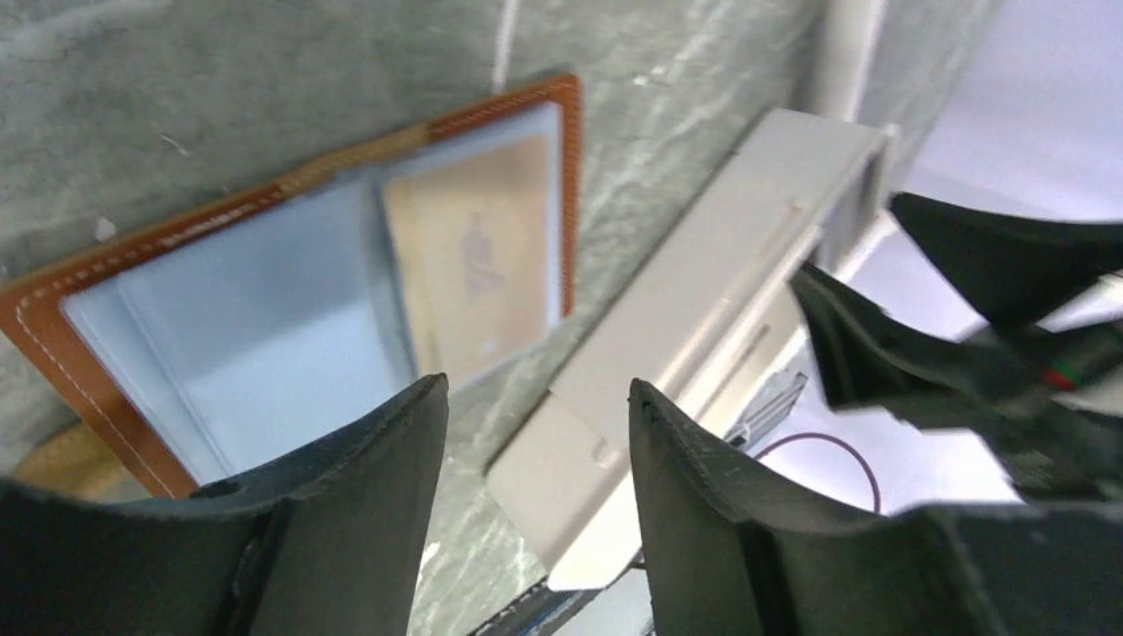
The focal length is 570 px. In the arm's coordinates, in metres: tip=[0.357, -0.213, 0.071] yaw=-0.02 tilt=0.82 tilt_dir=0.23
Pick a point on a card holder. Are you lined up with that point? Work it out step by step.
Card holder: at (220, 334)
Where the gripper would land if it went straight down: (423, 303)
Offset right in the image ≈ -0.054 m
Offset up in the image ≈ 0.022 m (measured parallel to the ground, though from here the point appears below the landing spot)
Image right, in the arm's axes = (cos(yaw), sin(yaw)) = (cos(-0.02), sin(-0.02)) = (1.000, -0.020)
Image up, in the arm's axes = (-sin(yaw), cos(yaw)) = (0.020, 1.000)
Move = offset right × image right + offset up × image up = -0.054 × (1.000, -0.020) + 0.022 × (0.020, 1.000) = (-0.054, 0.023) m
New position = tip + move = (0.357, -0.213) + (-0.054, 0.023) = (0.303, -0.190) m
Distance to move = √((-0.054)² + 0.023²) = 0.059 m
Lined up (within 0.02 m)? 0.059 ≥ 0.02, so no
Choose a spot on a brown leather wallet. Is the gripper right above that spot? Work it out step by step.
Brown leather wallet: at (36, 325)
Where the gripper would land if it went straight down: (423, 303)
Offset right in the image ≈ -0.081 m
Offset up in the image ≈ 0.039 m (measured parallel to the ground, though from here the point appears below the landing spot)
Image right, in the arm's axes = (cos(yaw), sin(yaw)) = (cos(-0.02), sin(-0.02)) = (1.000, -0.020)
Image up, in the arm's axes = (-sin(yaw), cos(yaw)) = (0.020, 1.000)
Move = offset right × image right + offset up × image up = -0.081 × (1.000, -0.020) + 0.039 × (0.020, 1.000) = (-0.080, 0.041) m
New position = tip + move = (0.357, -0.213) + (-0.080, 0.041) = (0.277, -0.172) m
Distance to move = √((-0.080)² + 0.041²) = 0.090 m
Lined up (within 0.02 m)? 0.090 ≥ 0.02, so no
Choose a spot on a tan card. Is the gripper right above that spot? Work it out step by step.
Tan card: at (465, 208)
Where the gripper would land if it went straight down: (423, 303)
Offset right in the image ≈ 0.018 m
Offset up in the image ≈ 0.026 m
Image right, in the arm's axes = (cos(yaw), sin(yaw)) = (cos(-0.02), sin(-0.02)) = (1.000, -0.020)
Image up, in the arm's axes = (-sin(yaw), cos(yaw)) = (0.020, 1.000)
Move = offset right × image right + offset up × image up = 0.018 × (1.000, -0.020) + 0.026 × (0.020, 1.000) = (0.019, 0.026) m
New position = tip + move = (0.357, -0.213) + (0.019, 0.026) = (0.376, -0.187) m
Distance to move = √(0.019² + 0.026²) = 0.032 m
Lined up (within 0.02 m)? 0.032 ≥ 0.02, so no
